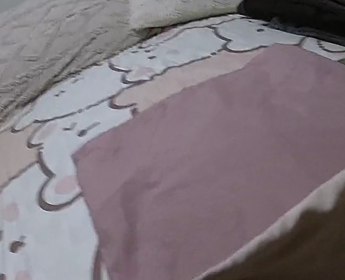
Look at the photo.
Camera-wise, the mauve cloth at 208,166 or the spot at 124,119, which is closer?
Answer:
mauve cloth at 208,166
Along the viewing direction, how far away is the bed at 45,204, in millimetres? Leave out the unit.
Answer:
370
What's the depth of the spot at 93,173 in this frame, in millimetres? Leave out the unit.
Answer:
388
